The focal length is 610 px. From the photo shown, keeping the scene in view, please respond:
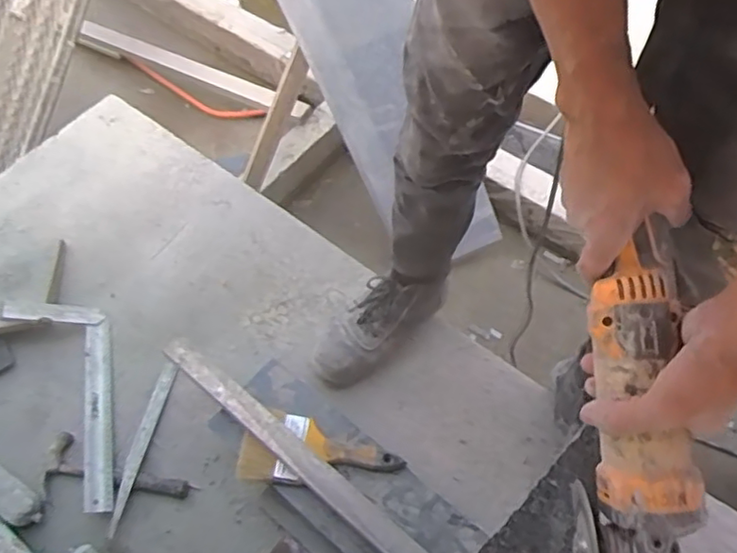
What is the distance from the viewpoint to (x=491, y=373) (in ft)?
3.464

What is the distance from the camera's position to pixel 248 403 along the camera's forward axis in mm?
900

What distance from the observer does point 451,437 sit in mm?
1000

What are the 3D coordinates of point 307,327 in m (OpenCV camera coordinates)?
(-0.112, 0.094, 1.114)

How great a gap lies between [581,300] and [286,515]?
1386 mm

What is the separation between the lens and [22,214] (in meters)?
1.249

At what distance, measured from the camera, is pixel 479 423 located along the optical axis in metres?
1.016

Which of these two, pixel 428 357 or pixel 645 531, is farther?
pixel 428 357

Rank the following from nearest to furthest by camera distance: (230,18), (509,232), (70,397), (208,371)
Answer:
(208,371) < (70,397) < (509,232) < (230,18)

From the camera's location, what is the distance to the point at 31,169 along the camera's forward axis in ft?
4.230

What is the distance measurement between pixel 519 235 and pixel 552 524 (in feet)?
5.421

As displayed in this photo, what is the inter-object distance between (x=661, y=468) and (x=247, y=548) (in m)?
0.685

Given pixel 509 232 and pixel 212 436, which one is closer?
pixel 212 436

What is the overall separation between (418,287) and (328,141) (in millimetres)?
1334

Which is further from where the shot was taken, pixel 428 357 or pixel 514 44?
pixel 428 357

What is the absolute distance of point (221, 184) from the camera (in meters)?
1.274

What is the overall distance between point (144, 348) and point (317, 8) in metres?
1.043

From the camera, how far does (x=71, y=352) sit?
109.6cm

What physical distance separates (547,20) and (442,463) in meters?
0.744

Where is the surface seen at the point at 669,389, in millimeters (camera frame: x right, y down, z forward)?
(213, 80, 430)

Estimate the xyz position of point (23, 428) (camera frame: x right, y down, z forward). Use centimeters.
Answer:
(-57.2, 25.2, 100.6)

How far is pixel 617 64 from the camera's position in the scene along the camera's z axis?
40.7 centimetres

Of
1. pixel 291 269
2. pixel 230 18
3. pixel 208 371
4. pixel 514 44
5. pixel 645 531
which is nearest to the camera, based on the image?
pixel 645 531
